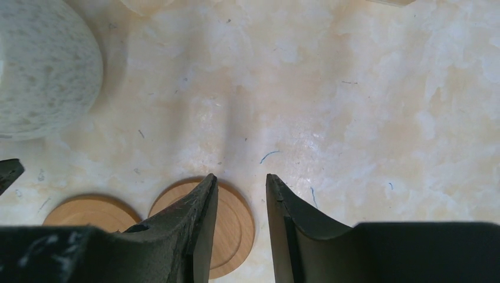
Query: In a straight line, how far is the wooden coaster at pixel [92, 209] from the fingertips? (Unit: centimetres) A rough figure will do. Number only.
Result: 14
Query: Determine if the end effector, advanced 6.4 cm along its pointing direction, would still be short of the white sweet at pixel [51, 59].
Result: No.
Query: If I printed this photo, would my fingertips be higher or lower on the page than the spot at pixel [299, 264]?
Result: Higher.
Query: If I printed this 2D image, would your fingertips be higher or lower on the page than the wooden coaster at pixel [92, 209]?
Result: Higher.
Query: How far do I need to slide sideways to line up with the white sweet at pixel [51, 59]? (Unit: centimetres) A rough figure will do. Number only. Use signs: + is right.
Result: -11
